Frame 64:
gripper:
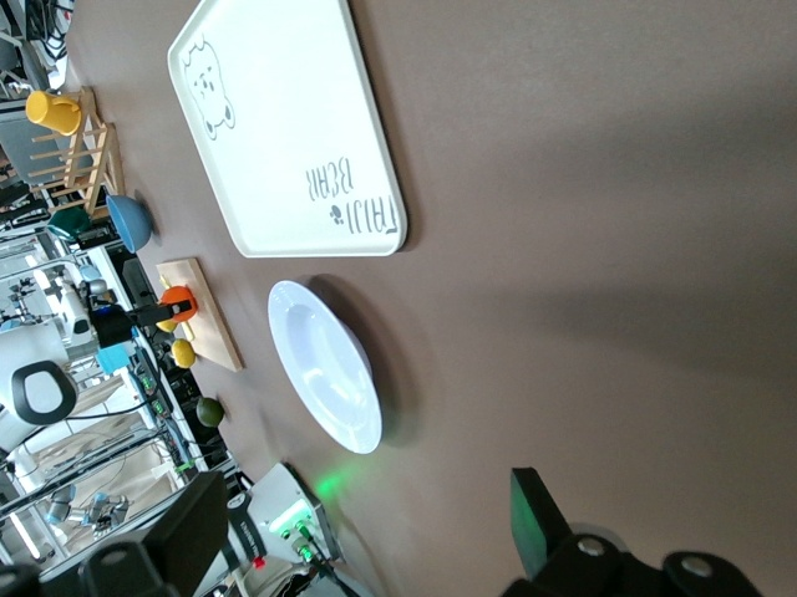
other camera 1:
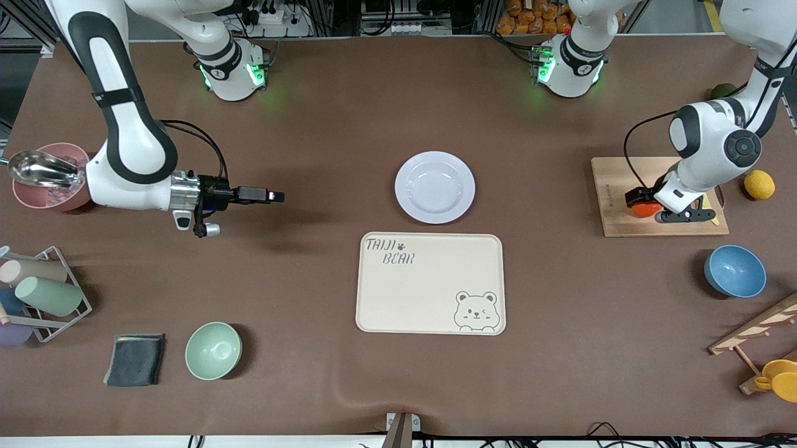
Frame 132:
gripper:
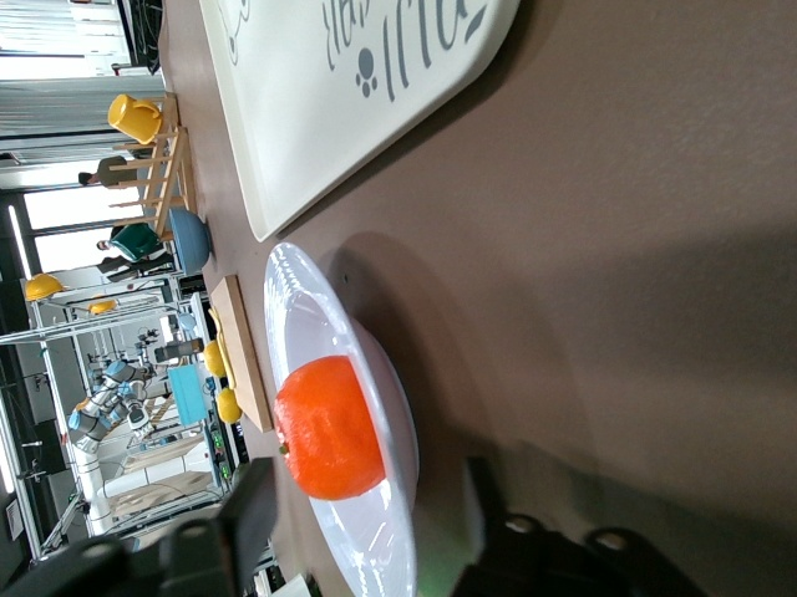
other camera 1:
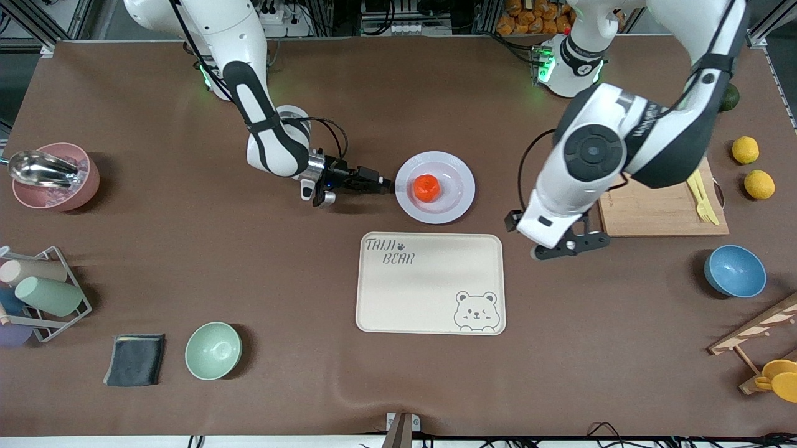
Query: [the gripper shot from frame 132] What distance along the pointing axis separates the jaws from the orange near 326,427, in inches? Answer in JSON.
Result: {"result_in": 2.4}
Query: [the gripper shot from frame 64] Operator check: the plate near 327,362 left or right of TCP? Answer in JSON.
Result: {"result": "left"}
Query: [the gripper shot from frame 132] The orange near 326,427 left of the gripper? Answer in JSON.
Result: {"result": true}
